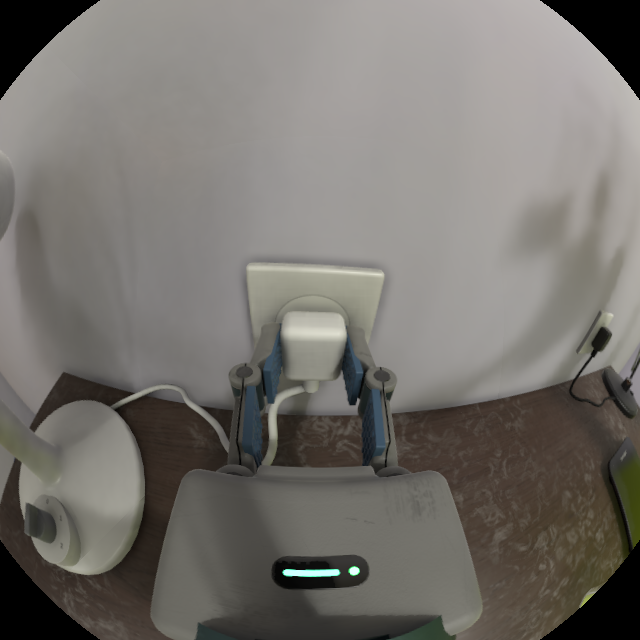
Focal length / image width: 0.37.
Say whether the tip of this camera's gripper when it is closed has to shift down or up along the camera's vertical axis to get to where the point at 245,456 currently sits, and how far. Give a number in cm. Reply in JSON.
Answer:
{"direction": "down", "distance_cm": 2.8}

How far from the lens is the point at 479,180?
10.4 centimetres

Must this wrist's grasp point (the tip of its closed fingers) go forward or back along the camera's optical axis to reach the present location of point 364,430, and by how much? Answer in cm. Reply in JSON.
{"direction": "back", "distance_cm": 4.1}

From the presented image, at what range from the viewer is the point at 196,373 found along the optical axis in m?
0.20

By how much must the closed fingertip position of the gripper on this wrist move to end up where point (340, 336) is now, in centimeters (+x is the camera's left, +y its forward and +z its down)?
(-1.5, -1.4, -1.1)

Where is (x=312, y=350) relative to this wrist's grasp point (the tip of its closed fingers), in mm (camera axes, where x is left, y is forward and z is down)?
(0, -11, -4)

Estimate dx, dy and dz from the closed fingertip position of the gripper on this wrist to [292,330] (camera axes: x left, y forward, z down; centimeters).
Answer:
(1.0, -1.5, -1.5)

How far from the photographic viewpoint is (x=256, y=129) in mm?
91

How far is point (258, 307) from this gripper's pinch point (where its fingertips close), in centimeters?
4.6

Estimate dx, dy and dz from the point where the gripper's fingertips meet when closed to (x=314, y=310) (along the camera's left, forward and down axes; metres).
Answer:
(-0.001, 0.013, -0.026)

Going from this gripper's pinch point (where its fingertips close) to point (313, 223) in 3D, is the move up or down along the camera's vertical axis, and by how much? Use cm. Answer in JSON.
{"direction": "up", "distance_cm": 7.5}

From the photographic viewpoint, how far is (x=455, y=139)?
9.1cm

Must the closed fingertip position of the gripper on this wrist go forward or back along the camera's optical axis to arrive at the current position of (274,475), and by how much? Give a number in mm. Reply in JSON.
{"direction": "back", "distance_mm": 84}

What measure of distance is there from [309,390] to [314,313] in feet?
0.17

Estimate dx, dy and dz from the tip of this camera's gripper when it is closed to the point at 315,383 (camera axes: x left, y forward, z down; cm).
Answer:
(-0.1, 1.2, 2.1)

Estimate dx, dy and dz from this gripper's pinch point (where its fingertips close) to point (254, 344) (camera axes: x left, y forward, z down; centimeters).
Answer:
(4.3, 3.0, -0.2)

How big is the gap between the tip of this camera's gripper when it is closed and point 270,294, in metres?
0.04

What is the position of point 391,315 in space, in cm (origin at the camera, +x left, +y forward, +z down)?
(-5.2, 16.4, -0.3)

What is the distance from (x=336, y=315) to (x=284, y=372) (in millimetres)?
46

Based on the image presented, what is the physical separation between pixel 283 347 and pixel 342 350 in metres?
0.03
